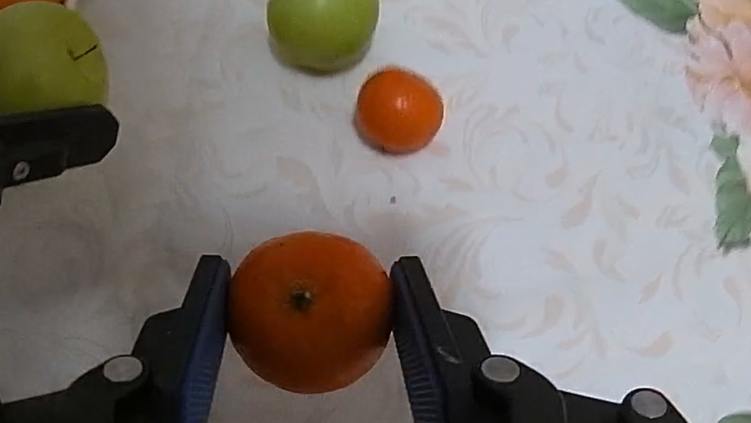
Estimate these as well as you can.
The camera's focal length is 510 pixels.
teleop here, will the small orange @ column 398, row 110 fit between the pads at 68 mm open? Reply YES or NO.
YES.
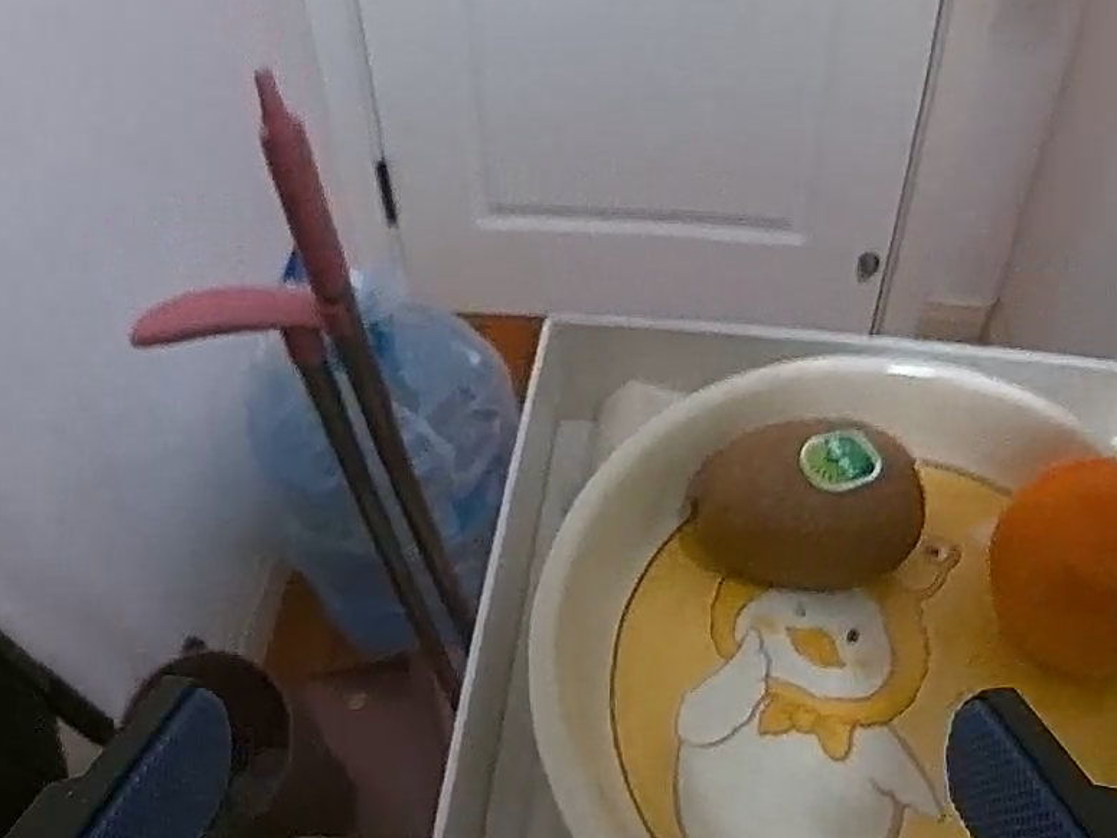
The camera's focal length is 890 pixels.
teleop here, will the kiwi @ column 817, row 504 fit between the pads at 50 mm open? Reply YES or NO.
NO.
